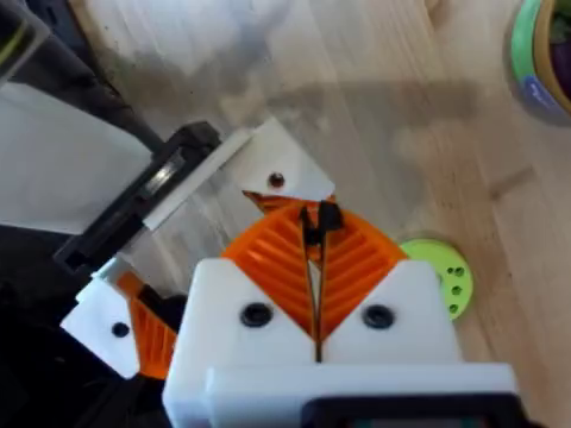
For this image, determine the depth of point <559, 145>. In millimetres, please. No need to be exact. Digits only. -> 401
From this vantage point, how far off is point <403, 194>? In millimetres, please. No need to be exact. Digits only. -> 419
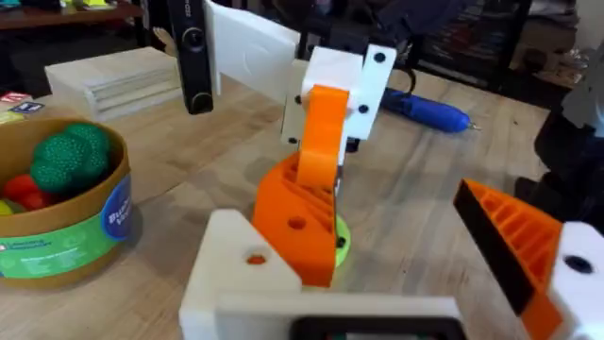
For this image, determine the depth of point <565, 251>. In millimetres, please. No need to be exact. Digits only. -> 111
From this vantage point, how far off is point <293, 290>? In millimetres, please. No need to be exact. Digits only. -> 96
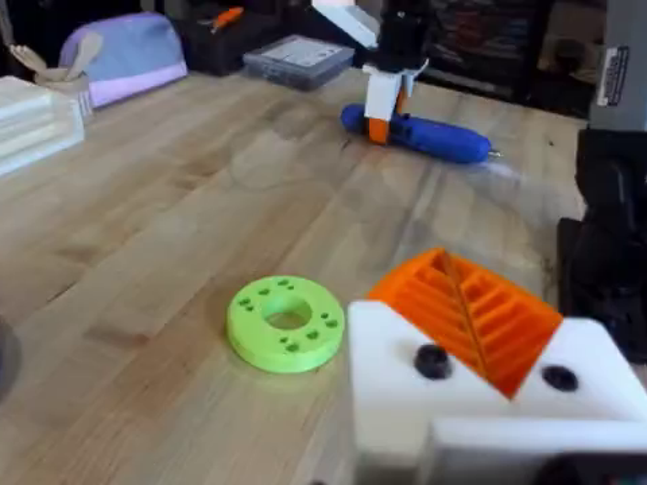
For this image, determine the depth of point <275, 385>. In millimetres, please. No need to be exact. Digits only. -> 344
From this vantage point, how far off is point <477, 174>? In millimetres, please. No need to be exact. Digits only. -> 649
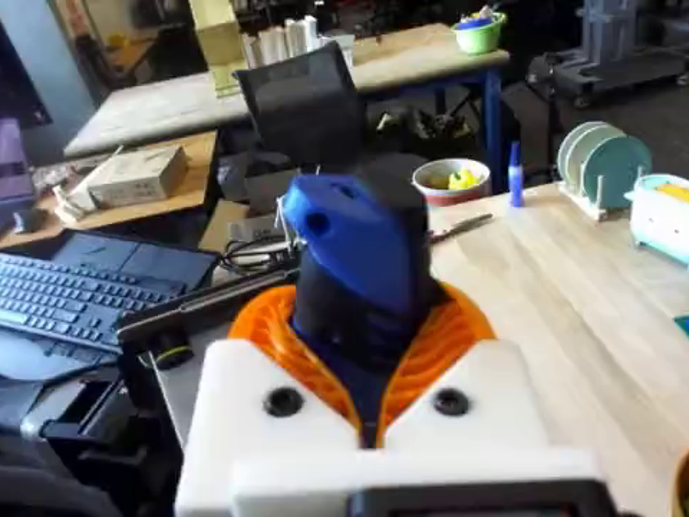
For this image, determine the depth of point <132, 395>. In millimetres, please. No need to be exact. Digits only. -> 350
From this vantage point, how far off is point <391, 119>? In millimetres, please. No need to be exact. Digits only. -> 2930
